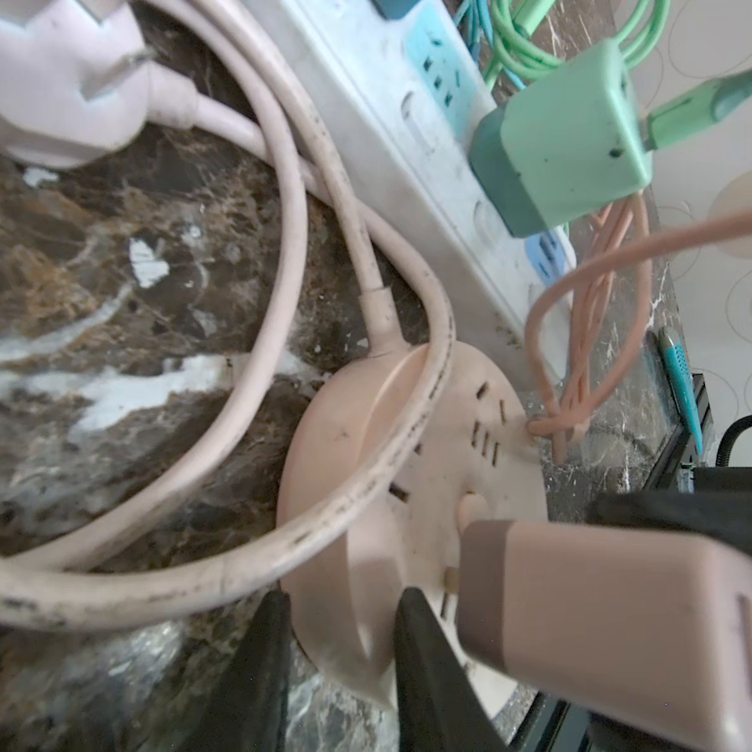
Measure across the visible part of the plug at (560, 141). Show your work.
Actual size: about 4.3 cm
Endpoints: (534, 83), (592, 210)
Size in the image = sqrt((592 - 534)^2 + (210 - 83)^2) = 140 px
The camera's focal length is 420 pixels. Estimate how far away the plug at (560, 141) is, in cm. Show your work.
Distance = focal length * actual size / size in the image = 420 * 4.3 / 140 = 12.9 cm
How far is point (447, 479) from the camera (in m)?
0.117
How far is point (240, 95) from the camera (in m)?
0.122
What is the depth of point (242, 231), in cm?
11.7
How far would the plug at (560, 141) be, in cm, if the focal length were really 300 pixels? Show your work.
Distance = focal length * actual size / size in the image = 300 * 4.3 / 140 = 9.2 cm
